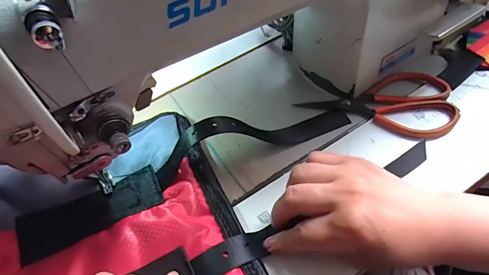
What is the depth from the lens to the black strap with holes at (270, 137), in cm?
35.3
